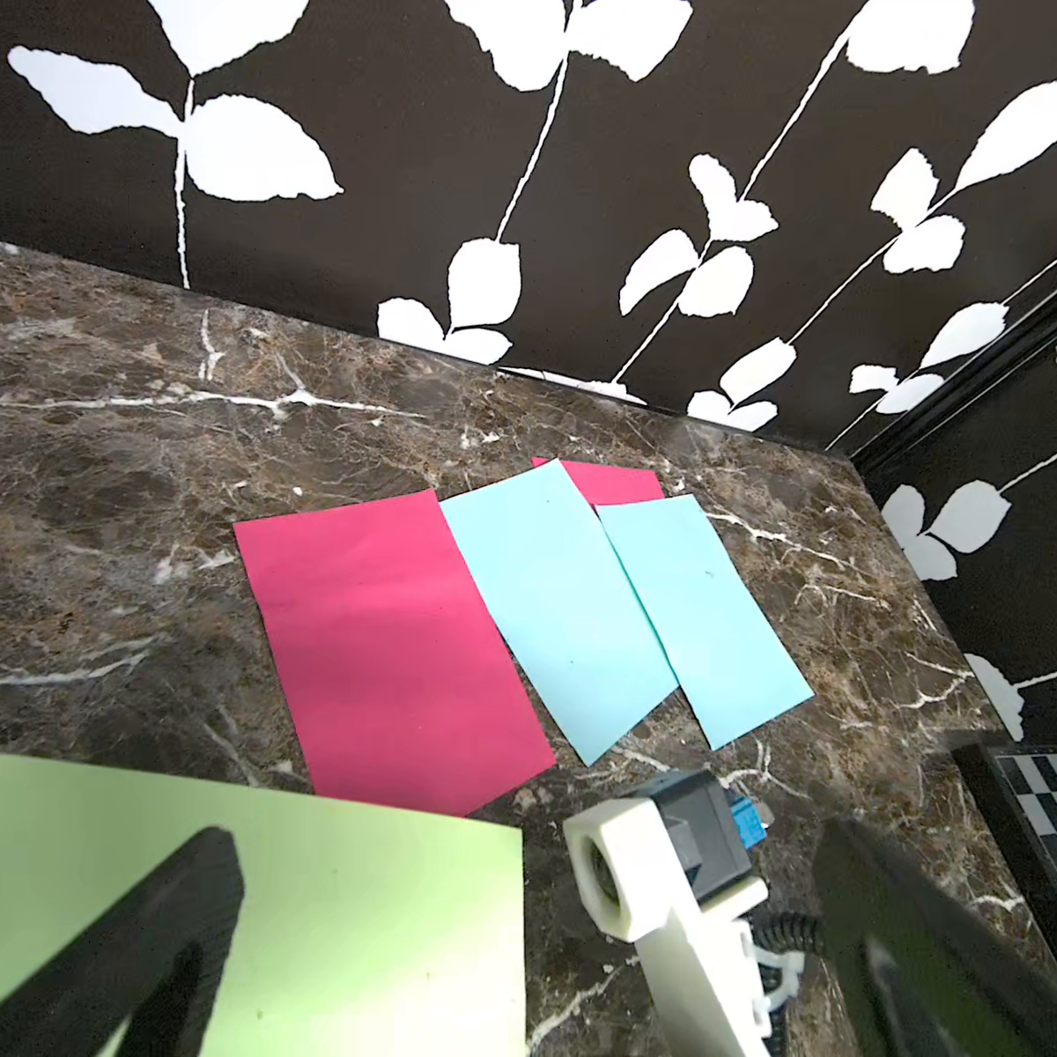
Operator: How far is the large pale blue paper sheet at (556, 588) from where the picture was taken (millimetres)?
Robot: around 472 mm
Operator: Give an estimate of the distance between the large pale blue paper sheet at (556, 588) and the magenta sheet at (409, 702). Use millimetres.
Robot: around 153 mm
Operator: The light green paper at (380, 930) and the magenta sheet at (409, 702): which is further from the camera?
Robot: the magenta sheet
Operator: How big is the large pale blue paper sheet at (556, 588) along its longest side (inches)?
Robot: around 8.4 in
